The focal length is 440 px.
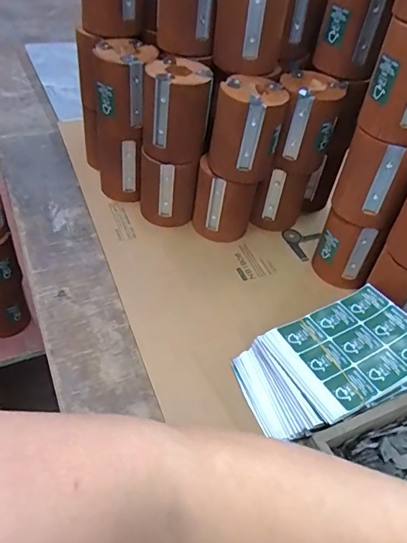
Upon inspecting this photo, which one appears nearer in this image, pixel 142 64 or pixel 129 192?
pixel 142 64

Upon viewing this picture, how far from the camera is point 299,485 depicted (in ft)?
0.730

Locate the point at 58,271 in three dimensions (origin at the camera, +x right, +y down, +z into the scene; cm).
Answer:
(-18.4, -0.1, 56.0)

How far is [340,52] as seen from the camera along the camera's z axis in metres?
0.546

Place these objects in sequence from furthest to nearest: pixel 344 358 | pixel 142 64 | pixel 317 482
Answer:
pixel 142 64 → pixel 344 358 → pixel 317 482

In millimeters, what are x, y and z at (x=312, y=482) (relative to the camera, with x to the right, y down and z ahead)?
(56, 108, 227)

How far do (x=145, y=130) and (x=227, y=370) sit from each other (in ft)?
1.068

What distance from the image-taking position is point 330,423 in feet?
1.241

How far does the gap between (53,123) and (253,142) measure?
46.4 centimetres

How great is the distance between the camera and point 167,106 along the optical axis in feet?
1.673

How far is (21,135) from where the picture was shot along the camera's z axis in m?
0.793

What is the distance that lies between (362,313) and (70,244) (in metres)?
0.380

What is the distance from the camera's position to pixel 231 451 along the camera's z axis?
22.0 cm

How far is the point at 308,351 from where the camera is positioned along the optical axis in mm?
426

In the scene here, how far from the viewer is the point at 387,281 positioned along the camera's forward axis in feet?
1.639

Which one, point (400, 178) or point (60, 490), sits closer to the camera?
point (60, 490)

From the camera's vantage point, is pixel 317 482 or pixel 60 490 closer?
pixel 60 490

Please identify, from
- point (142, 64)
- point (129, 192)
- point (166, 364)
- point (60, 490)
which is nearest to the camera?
point (60, 490)

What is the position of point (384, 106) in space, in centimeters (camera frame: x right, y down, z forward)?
(17.5, -16.0, 43.1)

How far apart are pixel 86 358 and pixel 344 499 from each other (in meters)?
0.316

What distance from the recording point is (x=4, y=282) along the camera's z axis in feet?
2.245

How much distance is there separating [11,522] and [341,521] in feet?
0.510

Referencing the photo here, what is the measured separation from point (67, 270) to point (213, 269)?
7.40 inches
